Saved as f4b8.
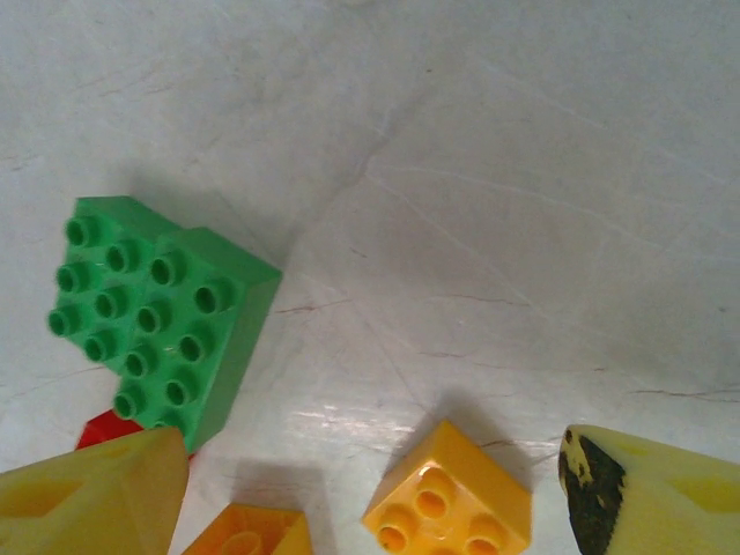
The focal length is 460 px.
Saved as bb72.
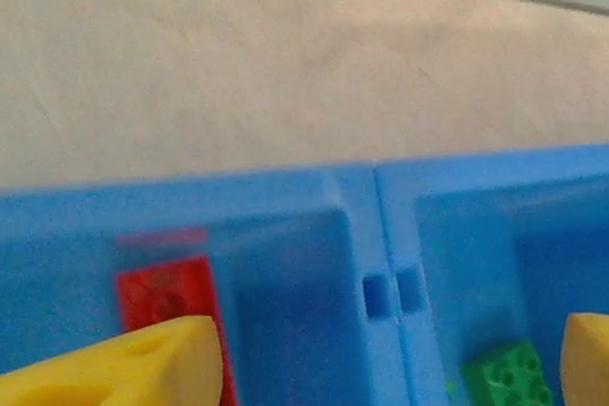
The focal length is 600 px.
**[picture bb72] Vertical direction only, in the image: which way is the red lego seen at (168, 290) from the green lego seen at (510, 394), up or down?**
up

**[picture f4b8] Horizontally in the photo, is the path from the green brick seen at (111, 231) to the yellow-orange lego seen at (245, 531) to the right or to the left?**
right

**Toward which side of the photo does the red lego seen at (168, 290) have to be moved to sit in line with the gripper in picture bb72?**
right

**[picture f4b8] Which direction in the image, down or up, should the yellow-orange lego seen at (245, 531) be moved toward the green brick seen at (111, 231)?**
up

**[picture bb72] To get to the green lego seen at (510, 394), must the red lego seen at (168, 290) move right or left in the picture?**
right

